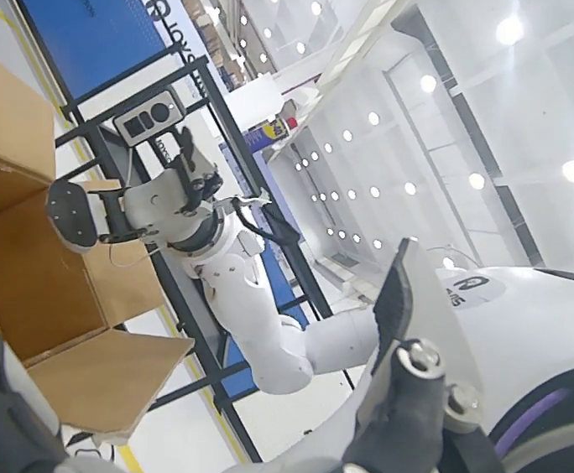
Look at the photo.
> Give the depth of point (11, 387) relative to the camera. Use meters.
Roughly 0.063 m.
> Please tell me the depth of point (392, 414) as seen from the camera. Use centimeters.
Its depth is about 7.1 cm.
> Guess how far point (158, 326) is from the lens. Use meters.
2.957 m from the camera.
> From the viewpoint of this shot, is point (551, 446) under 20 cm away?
No
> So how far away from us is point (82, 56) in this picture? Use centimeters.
It's about 301.6 cm away.
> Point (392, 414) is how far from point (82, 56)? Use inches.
About 146.4 in apart.
